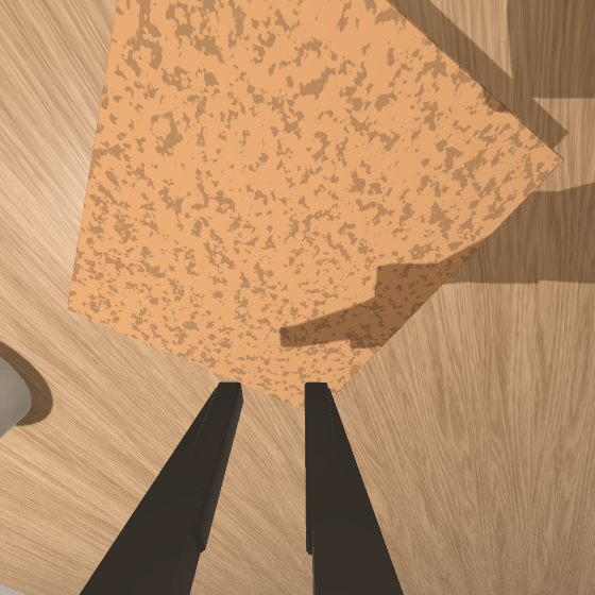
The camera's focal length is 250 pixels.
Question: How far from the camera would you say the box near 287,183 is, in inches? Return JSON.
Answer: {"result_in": 3.1}

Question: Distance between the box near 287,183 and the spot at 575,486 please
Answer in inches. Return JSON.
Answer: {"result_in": 14.9}

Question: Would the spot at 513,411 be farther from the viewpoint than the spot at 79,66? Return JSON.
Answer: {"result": true}

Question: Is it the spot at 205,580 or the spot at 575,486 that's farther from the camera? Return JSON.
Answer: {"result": "spot at 205,580"}

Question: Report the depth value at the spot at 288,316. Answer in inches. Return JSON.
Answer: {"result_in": 4.1}

